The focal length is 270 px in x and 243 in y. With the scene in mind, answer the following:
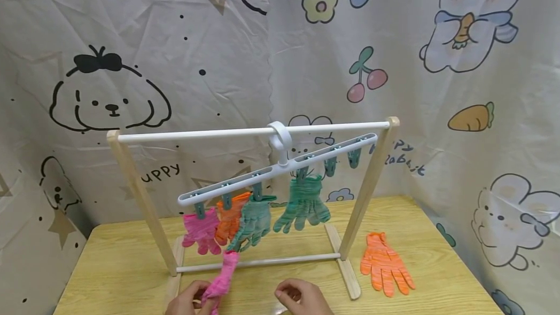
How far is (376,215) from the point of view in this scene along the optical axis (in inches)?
33.76

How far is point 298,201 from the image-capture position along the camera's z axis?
0.56 m

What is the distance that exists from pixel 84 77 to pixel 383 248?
32.60 inches

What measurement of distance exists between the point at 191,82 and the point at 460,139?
2.203 feet

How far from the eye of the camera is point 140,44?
48.5 cm

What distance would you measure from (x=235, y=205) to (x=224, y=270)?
130mm

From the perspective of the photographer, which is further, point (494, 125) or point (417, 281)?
point (417, 281)

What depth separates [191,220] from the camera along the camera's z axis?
1.575 ft

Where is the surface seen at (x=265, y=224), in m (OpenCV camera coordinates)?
(-0.031, 0.161, 0.570)

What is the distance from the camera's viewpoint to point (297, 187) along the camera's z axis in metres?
0.53

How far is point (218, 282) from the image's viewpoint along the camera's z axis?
18.59 inches

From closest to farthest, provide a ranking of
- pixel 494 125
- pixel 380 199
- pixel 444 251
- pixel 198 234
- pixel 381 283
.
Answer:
pixel 198 234
pixel 494 125
pixel 381 283
pixel 444 251
pixel 380 199

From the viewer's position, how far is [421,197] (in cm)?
86.3

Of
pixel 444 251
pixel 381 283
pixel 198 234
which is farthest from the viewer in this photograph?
pixel 444 251

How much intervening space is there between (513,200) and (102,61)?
0.89m

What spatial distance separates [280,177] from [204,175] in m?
0.22

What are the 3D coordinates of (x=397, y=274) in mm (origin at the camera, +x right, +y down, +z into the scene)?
(294, 327, 682)

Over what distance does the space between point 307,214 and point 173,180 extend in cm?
36.9

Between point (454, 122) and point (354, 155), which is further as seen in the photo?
point (454, 122)

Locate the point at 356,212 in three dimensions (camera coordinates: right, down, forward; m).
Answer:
(0.166, 0.133, 0.584)

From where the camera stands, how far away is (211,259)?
0.69 meters

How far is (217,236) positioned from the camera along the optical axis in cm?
55.5

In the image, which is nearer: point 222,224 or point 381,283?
point 222,224
